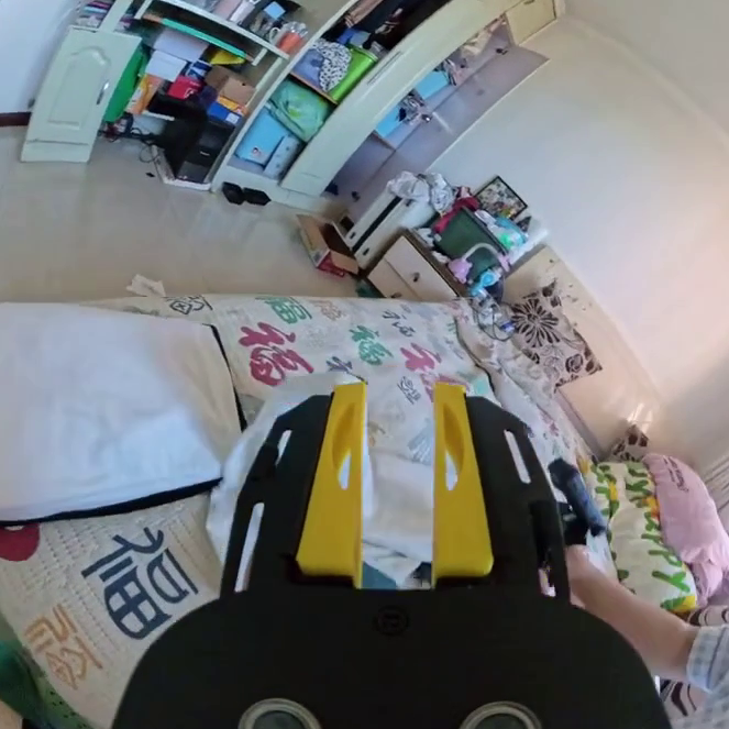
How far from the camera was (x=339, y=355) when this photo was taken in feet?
1.842

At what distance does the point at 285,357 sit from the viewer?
0.461 metres

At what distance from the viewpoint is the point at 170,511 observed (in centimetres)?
23.4

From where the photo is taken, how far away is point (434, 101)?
195.5 centimetres

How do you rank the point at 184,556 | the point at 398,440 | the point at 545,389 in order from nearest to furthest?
1. the point at 184,556
2. the point at 398,440
3. the point at 545,389

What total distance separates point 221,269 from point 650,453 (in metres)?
2.493

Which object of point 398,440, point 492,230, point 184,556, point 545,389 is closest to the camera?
point 184,556

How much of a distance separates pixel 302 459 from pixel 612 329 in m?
2.253

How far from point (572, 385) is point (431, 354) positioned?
4.940 ft

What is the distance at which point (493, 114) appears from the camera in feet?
5.866

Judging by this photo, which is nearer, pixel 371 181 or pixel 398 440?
pixel 398 440

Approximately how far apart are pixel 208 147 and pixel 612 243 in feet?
8.336

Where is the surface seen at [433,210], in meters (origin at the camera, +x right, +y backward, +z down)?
(0.425, -1.810, -0.993)

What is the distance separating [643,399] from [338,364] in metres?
2.179

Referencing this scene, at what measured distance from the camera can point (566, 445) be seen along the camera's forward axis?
1226 millimetres

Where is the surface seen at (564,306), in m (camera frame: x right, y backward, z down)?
(1.301, -1.731, -0.398)

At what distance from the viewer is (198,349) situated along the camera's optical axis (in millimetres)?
289

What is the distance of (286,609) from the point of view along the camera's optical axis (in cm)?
4.6

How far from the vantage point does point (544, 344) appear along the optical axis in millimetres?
1541

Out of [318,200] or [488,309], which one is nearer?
[488,309]

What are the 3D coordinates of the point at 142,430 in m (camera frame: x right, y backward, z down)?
(-0.171, -0.200, 0.048)

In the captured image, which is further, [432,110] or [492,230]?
[432,110]

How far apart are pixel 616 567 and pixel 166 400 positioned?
147.8cm
